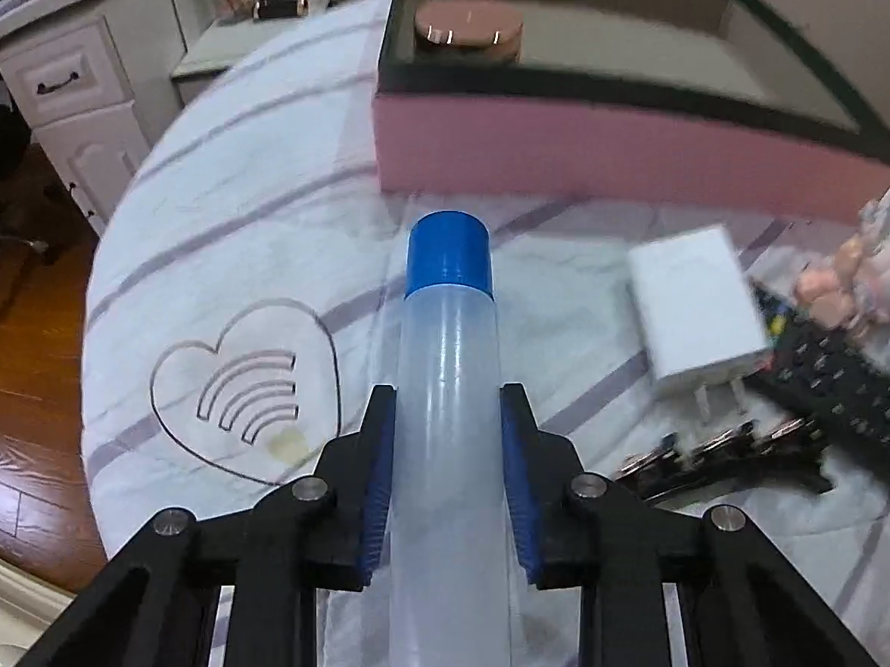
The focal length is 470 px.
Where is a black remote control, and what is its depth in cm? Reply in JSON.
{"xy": [817, 376], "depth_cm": 13.0}
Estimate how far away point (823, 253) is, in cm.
18.0
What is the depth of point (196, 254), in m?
0.160
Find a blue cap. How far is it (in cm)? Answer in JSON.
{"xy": [447, 243], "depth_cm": 12.9}
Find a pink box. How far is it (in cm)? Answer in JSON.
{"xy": [653, 83], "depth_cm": 14.6}
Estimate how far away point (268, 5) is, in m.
0.849
